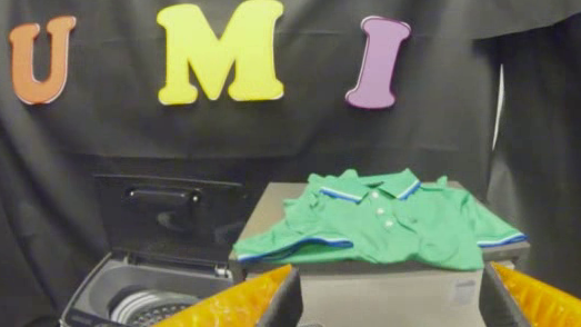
Camera distance of the washing machine @ (149, 295)? Answer: Approximately 75.8 cm.
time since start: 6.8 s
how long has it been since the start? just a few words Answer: 6.8 seconds
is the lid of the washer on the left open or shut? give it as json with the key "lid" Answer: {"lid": "open"}
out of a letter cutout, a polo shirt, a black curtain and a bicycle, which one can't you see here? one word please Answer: bicycle
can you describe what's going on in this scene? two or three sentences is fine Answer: a green polo shirt with blue and white trim is lying on top of a grey box-like surface, with a top-loading washer to its left. behind them hangs a black curtain with an orange u, a yellow m and a purple i on it. two orange and black gripper fingers poke in at the bottom of the view.
